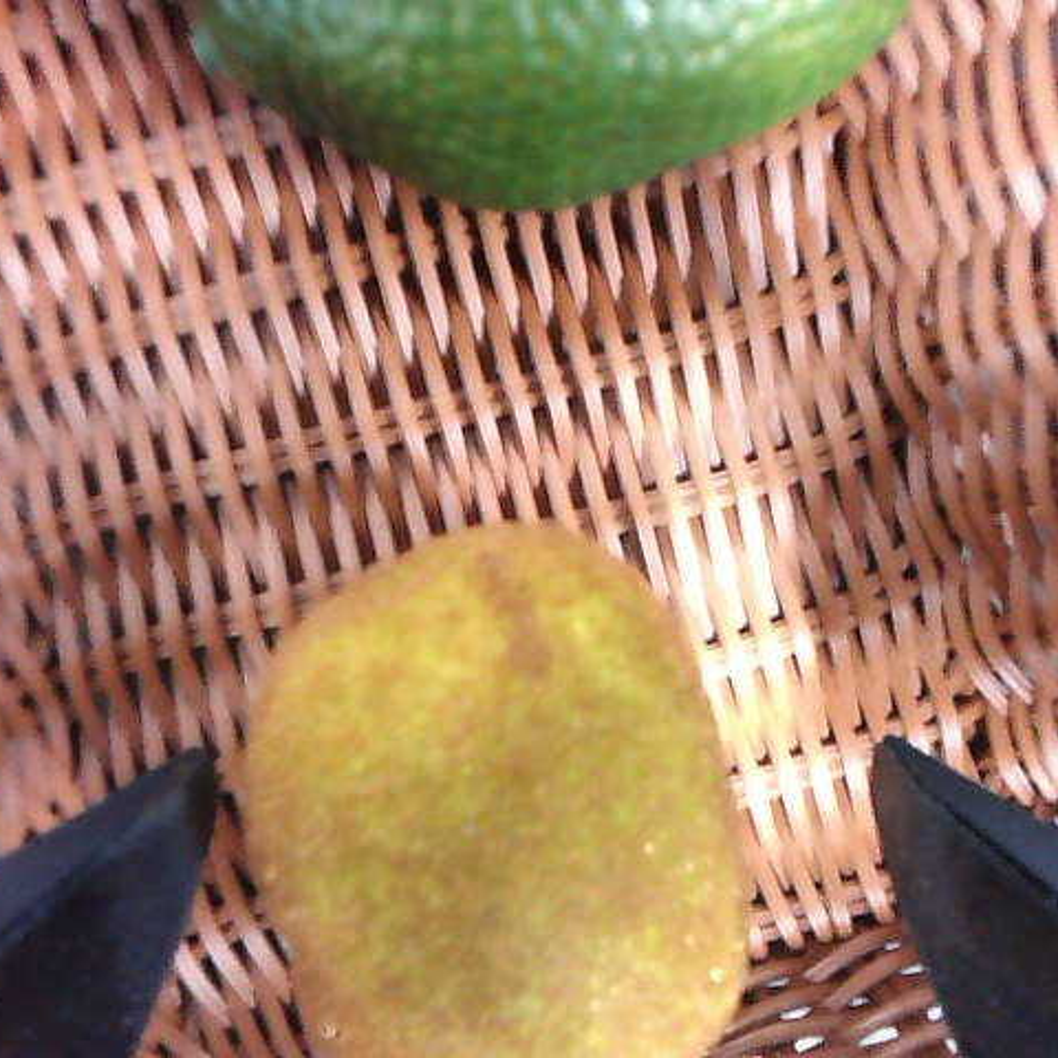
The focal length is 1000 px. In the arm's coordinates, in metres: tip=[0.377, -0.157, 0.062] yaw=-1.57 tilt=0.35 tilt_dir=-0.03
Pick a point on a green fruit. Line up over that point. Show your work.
Green fruit: pixel (543, 76)
Spot straight below the gripper: (556, 770)
Error right in the image: about -0.001 m
Error up in the image: about 0.076 m
Image right, in the arm's axes = (cos(yaw), sin(yaw)) = (cos(-1.57), sin(-1.57)) = (0.001, -1.000)
Image up, in the arm's axes = (-sin(yaw), cos(yaw)) = (1.000, 0.001)
Move = error right * image right + error up * image up = -0.001 * (0.001, -1.000) + 0.076 * (1.000, 0.001) = (0.076, 0.001) m
Target = tip + move = (0.377, -0.157) + (0.076, 0.001) = (0.453, -0.156) m
Length of the move = sqrt(0.076^2 + 0.001^2) = 0.076 m
Lined up to begin with (within 0.02 m)? 0.076 >= 0.02, so no
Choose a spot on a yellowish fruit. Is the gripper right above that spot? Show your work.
Yellowish fruit: pixel (499, 796)
Spot straight below the gripper: (556, 770)
Error right in the image: about -0.006 m
Error up in the image: about 0.004 m
Image right, in the arm's axes = (cos(yaw), sin(yaw)) = (cos(-1.57), sin(-1.57)) = (0.001, -1.000)
Image up, in the arm's axes = (-sin(yaw), cos(yaw)) = (1.000, 0.001)
Move = error right * image right + error up * image up = -0.006 * (0.001, -1.000) + 0.004 * (1.000, 0.001) = (0.004, 0.006) m
Target = tip + move = (0.377, -0.157) + (0.004, 0.006) = (0.381, -0.151) m
Length of the move = sqrt(0.004^2 + 0.006^2) = 0.007 m
Lined up (within 0.02 m)? 0.007 < 0.02, so yes
